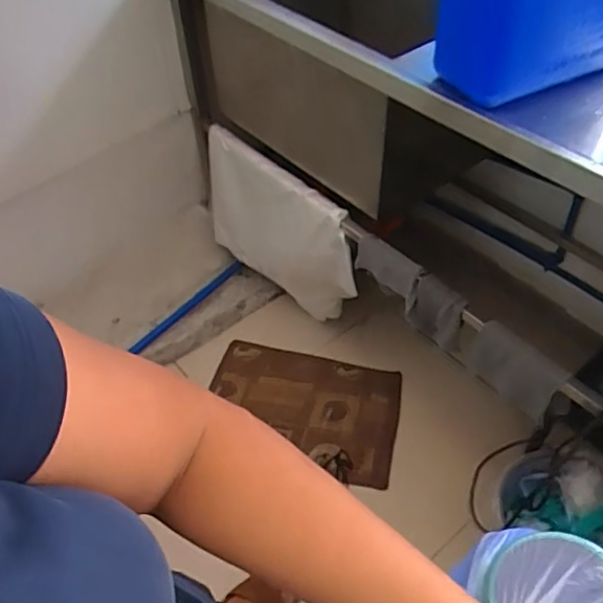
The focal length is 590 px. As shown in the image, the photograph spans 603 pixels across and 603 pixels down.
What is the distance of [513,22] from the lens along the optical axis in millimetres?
845

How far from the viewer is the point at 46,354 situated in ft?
0.839

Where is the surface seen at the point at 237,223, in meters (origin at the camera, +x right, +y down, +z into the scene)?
(-0.183, -0.222, 1.683)

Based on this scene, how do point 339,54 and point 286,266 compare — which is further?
point 286,266

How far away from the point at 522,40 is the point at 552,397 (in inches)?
24.07

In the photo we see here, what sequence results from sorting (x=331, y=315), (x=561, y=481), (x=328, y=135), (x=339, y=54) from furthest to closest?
(x=331, y=315)
(x=328, y=135)
(x=561, y=481)
(x=339, y=54)

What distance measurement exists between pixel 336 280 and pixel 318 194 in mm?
228

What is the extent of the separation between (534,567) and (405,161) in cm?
97.1

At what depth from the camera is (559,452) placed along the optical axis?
1100 mm

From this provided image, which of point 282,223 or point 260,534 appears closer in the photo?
point 260,534

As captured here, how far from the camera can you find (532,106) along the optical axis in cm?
88.0

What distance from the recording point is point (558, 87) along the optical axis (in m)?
0.887

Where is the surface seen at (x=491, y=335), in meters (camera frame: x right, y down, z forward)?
(0.362, 0.065, 1.127)

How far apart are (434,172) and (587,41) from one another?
1.641ft

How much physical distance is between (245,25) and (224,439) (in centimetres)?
101.3

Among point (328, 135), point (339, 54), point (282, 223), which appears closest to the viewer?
point (339, 54)

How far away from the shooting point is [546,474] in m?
1.144

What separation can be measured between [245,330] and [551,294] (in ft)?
2.910

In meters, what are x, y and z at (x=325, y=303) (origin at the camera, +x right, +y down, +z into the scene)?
(0.063, 0.004, 1.587)

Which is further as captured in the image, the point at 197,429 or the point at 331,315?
the point at 331,315

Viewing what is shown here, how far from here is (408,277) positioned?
120.7 centimetres

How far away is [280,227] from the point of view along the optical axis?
149.5 centimetres

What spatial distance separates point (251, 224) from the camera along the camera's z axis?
1.633 meters
